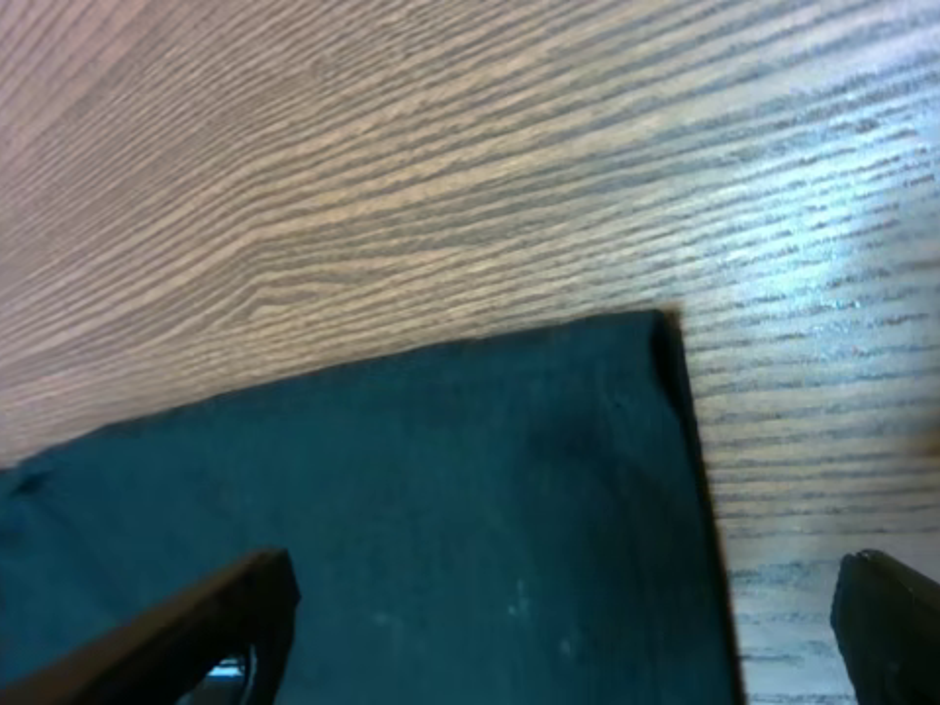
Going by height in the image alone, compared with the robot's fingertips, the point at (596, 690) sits lower.
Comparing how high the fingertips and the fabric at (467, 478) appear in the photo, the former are lower.
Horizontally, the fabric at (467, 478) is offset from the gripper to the left.
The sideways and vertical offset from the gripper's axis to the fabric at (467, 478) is 0.03 m left and 0.03 m down.
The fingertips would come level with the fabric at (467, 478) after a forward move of 0.06 m.
